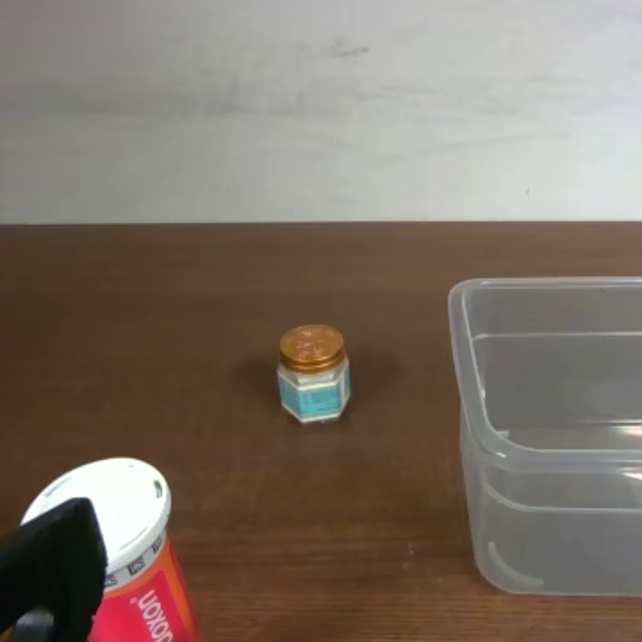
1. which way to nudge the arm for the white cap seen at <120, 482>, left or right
left
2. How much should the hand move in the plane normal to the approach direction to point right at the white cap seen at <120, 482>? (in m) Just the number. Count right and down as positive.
[-0.075, 0.041]
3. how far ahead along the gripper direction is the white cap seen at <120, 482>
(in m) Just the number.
0.056
